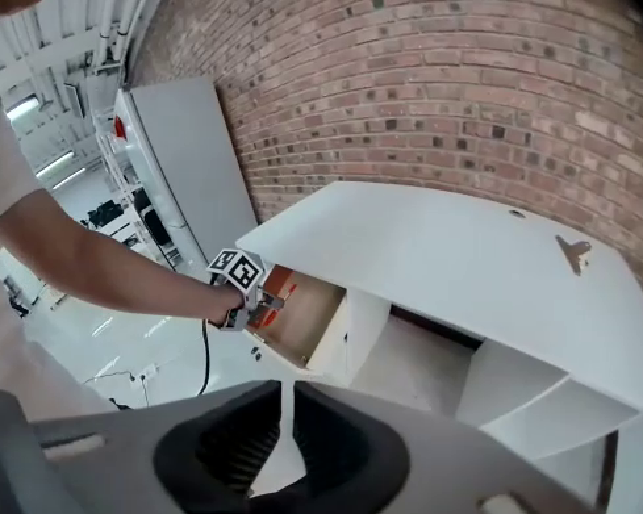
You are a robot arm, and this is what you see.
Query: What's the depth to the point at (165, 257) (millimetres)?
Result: 1818 millimetres.
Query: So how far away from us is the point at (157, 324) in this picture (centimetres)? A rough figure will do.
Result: The point at (157, 324) sits about 126 centimetres away.
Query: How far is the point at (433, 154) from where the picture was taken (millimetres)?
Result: I'd say 687 millimetres.
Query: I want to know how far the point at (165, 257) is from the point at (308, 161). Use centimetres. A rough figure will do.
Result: About 192 centimetres, straight-line.
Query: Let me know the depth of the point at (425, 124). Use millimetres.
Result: The depth is 643 millimetres.
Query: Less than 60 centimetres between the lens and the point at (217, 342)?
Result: No
